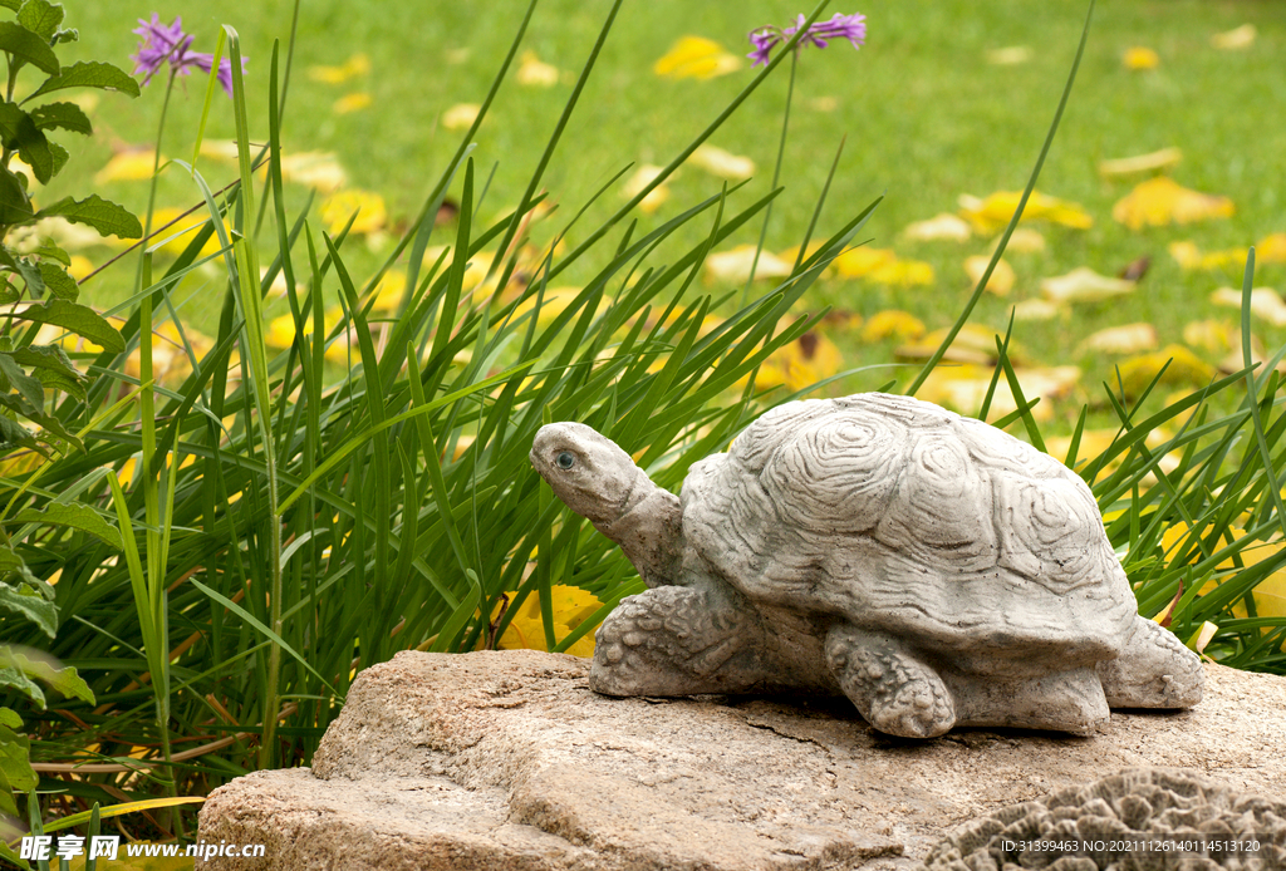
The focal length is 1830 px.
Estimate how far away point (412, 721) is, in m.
0.806
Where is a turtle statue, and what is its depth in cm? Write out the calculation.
Pixel: (869, 574)
Opposite edges: (535, 466), (1198, 660)
Size in the image = sqrt((1198 - 535)^2 + (660 - 466)^2) = 691 px
Actual size ≈ 29.4 cm
Distance = focal length * actual size / size in the image = 1830 * 29.4 / 691 = 77.9 cm
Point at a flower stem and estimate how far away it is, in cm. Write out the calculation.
Pixel: (774, 181)
Opposite edges: (744, 308), (798, 48)
Size in the image = sqrt((798 - 744)^2 + (308 - 48)^2) = 266 px
Actual size ≈ 13.8 cm
Distance = focal length * actual size / size in the image = 1830 * 13.8 / 266 = 94.9 cm
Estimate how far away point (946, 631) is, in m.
0.752
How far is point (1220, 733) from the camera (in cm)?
81.2
